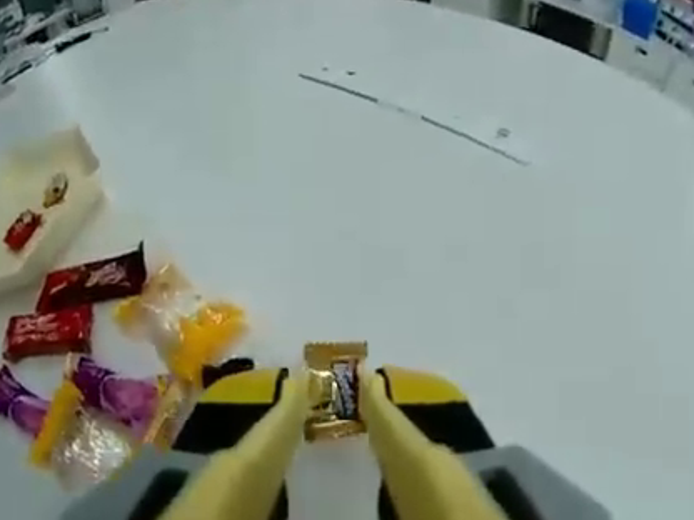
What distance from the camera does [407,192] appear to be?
257mm

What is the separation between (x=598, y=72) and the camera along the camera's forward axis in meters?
0.493

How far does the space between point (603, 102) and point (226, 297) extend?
1.870 ft

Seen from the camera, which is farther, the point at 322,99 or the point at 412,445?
the point at 322,99

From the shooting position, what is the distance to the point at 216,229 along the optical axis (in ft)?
0.760

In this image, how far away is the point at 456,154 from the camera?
0.288 metres

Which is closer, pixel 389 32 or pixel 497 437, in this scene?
pixel 497 437

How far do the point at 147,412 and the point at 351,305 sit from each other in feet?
0.403

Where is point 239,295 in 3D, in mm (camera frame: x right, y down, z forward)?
(-63, 22, 200)

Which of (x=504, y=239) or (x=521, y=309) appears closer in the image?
(x=521, y=309)

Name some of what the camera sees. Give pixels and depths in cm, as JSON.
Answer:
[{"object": "gold-wrapped candy", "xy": [337, 367], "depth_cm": 13.4}, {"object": "round white table", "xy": [476, 240], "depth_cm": 22.7}]

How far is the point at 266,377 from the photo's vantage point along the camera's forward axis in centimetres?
10.0

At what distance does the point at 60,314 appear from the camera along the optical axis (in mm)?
166

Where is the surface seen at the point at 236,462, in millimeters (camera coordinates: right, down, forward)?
(-22, 43, 61)

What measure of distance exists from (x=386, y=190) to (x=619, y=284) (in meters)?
0.194

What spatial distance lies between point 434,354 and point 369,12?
2.488ft

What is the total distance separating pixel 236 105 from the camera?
0.346 metres

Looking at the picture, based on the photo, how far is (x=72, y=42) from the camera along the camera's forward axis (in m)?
0.722
